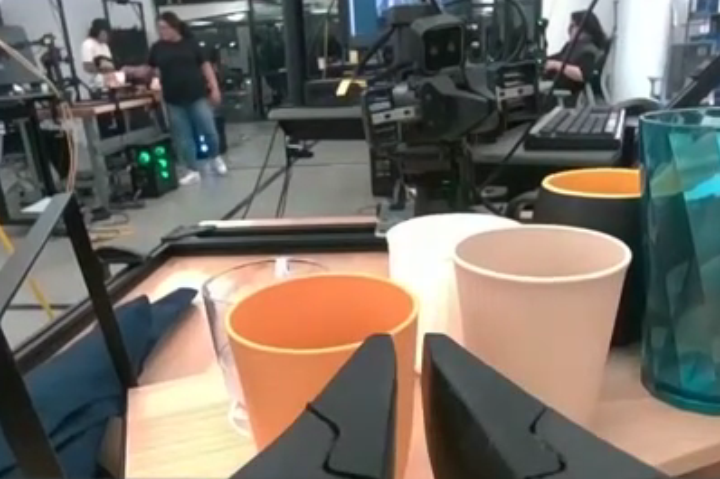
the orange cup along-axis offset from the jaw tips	14.8 cm
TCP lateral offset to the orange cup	left: 3.4 cm
